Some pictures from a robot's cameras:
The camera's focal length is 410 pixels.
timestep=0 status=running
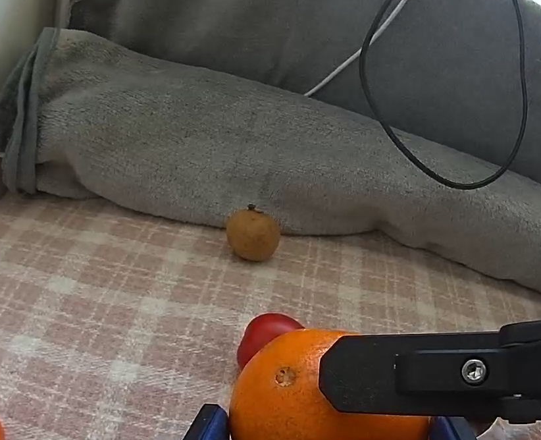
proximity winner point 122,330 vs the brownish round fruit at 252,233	point 122,330
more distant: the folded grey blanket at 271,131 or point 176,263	the folded grey blanket at 271,131
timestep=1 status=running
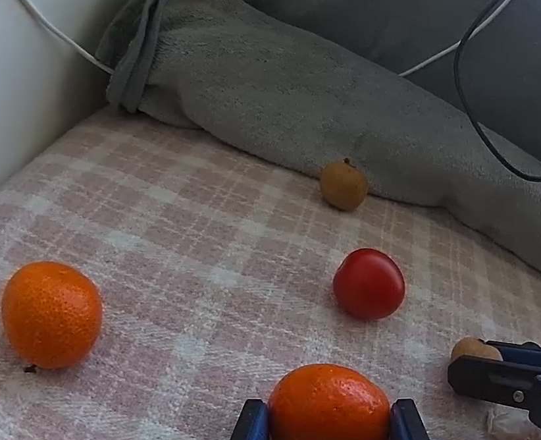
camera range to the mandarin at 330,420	3.9 inches
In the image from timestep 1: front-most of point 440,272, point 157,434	point 157,434
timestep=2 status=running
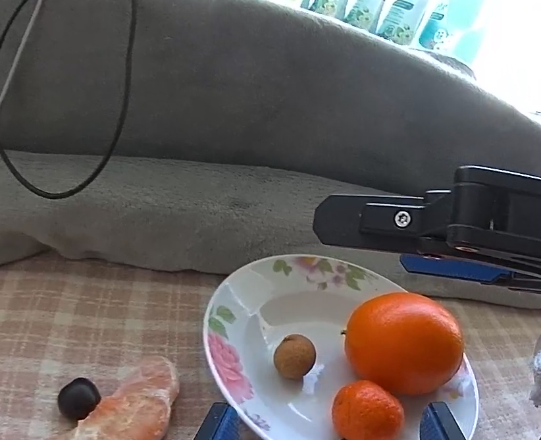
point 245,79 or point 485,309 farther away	point 485,309
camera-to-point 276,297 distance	10.6 inches
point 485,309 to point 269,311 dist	9.9 inches
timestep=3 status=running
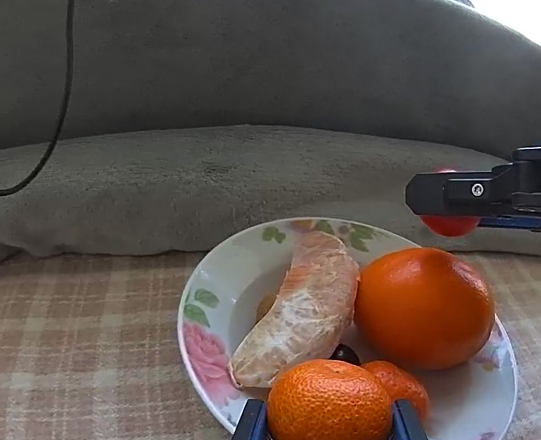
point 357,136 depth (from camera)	11.4 inches
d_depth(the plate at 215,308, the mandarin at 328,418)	4.2 inches
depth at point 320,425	3.6 inches
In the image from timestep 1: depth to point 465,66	10.2 inches
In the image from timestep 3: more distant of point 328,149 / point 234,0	point 328,149
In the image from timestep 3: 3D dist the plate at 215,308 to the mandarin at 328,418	4.5 inches
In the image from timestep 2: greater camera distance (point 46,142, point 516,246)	point 46,142
